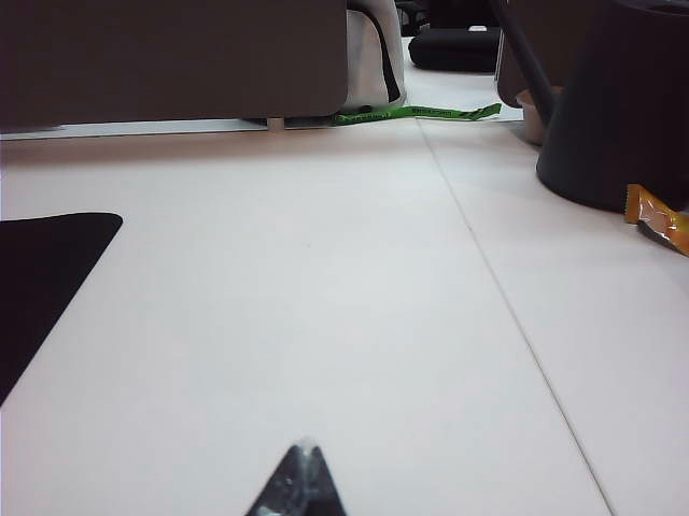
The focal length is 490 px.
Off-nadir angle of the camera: 57 degrees
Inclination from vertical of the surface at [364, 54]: 14 degrees
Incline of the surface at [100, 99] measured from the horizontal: 88 degrees
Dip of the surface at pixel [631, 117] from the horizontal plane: 82 degrees
